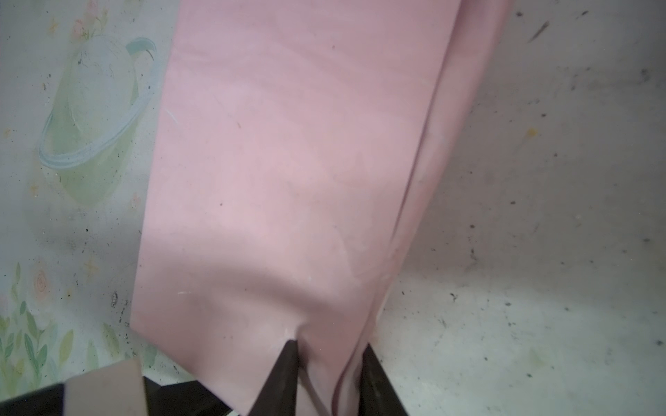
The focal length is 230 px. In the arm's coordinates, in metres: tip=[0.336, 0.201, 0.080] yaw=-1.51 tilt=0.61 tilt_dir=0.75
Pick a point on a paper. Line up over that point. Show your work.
Paper: pixel (315, 104)
Spot straight below the gripper: (324, 354)
Error right in the image ≈ 0.000 m
Error up in the image ≈ 0.089 m
Image right, in the arm's axes = (cos(yaw), sin(yaw)) = (cos(-1.51), sin(-1.51)) = (0.061, -0.998)
Image up, in the arm's axes = (-sin(yaw), cos(yaw)) = (0.998, 0.061)
Move = error right × image right + error up × image up = 0.000 × (0.061, -0.998) + 0.089 × (0.998, 0.061) = (0.089, 0.005) m
New position = tip + move = (0.336, 0.201) + (0.089, 0.005) = (0.425, 0.206) m
Distance to move = √(0.089² + 0.005²) = 0.089 m
Lined up to begin with (within 0.02 m)? 0.089 ≥ 0.02, so no
